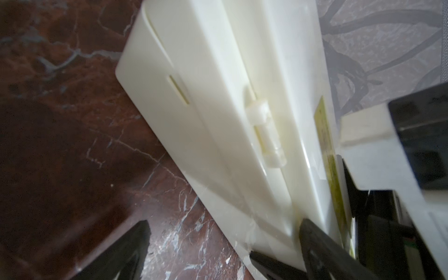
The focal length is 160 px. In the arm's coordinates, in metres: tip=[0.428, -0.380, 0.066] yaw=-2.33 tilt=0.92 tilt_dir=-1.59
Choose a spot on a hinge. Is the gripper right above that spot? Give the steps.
Hinge: pixel (264, 135)
Where the gripper would land: (181, 207)
Error right in the image ≈ -0.007 m (measured in the arm's xy plane; from this camera angle, the point appears right of the landing spot)
Error up in the image ≈ 0.050 m
Image right, in the arm's axes = (cos(yaw), sin(yaw)) = (cos(-2.33), sin(-2.33)) = (-0.688, -0.725)
Image up, in the arm's axes = (-sin(yaw), cos(yaw)) = (0.725, -0.688)
Move = error right * image right + error up * image up = -0.007 * (-0.688, -0.725) + 0.050 * (0.725, -0.688) = (0.041, -0.029) m
Target = tip + move = (0.428, -0.380) + (0.041, -0.029) = (0.469, -0.409) m
Distance to move = sqrt(0.041^2 + (-0.029)^2) = 0.050 m
Lined up (within 0.02 m)? 0.050 >= 0.02, so no
